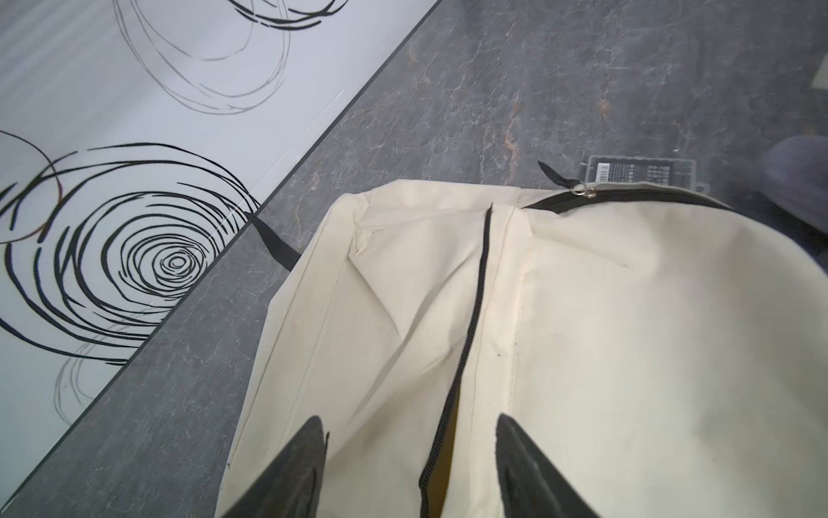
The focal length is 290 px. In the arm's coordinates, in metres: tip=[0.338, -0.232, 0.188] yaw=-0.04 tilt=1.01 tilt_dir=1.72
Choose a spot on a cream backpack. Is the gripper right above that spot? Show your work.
Cream backpack: at (536, 353)
Spot straight below the gripper: (459, 430)
Error right in the picture ≈ 0.057 m
Error up in the picture ≈ 0.046 m
Picture right, in the arm's axes = (cos(yaw), sin(yaw)) = (cos(-0.04), sin(-0.04)) = (0.999, -0.040)
Picture up, in the arm's axes = (-sin(yaw), cos(yaw)) = (0.040, 0.999)
Move = error right × picture right + error up × picture up = 0.057 × (0.999, -0.040) + 0.046 × (0.040, 0.999) = (0.059, 0.044) m
Goal = tip + move = (0.338, -0.232) + (0.059, 0.044) = (0.397, -0.188) m
Distance to move = √(0.059² + 0.044²) = 0.074 m
Lined up (within 0.02 m)? 0.074 ≥ 0.02, so no
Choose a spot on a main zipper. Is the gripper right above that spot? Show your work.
Main zipper: at (450, 403)
Spot straight below the gripper: (459, 430)
Error right in the picture ≈ -0.004 m
Error up in the picture ≈ 0.015 m
Picture right, in the arm's axes = (cos(yaw), sin(yaw)) = (cos(-0.04), sin(-0.04)) = (0.999, -0.040)
Picture up, in the arm's axes = (-sin(yaw), cos(yaw)) = (0.040, 0.999)
Move = error right × picture right + error up × picture up = -0.004 × (0.999, -0.040) + 0.015 × (0.040, 0.999) = (-0.003, 0.015) m
Goal = tip + move = (0.338, -0.232) + (-0.003, 0.015) = (0.335, -0.217) m
Distance to move = √((-0.003)² + 0.015²) = 0.015 m
Lined up (within 0.02 m)? 0.015 < 0.02, so yes
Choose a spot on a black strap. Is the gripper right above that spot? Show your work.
Black strap: at (286, 256)
Spot straight below the gripper: (459, 430)
Error right in the picture ≈ -0.234 m
Error up in the picture ≈ 0.203 m
Picture right, in the arm's axes = (cos(yaw), sin(yaw)) = (cos(-0.04), sin(-0.04)) = (0.999, -0.040)
Picture up, in the arm's axes = (-sin(yaw), cos(yaw)) = (0.040, 0.999)
Move = error right × picture right + error up × picture up = -0.234 × (0.999, -0.040) + 0.203 × (0.040, 0.999) = (-0.226, 0.212) m
Goal = tip + move = (0.338, -0.232) + (-0.226, 0.212) = (0.112, -0.020) m
Distance to move = √((-0.226)² + 0.212²) = 0.310 m
Lined up (within 0.02 m)? 0.310 ≥ 0.02, so no
